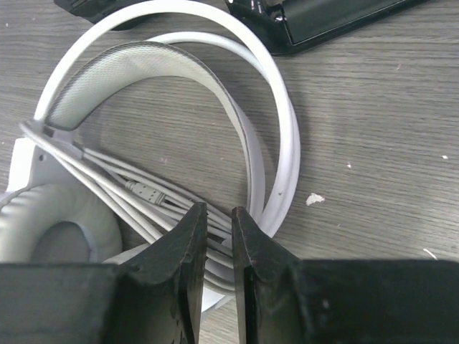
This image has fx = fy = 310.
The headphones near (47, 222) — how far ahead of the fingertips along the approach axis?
1.3 cm
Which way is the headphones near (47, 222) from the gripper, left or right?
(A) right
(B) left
(B) left
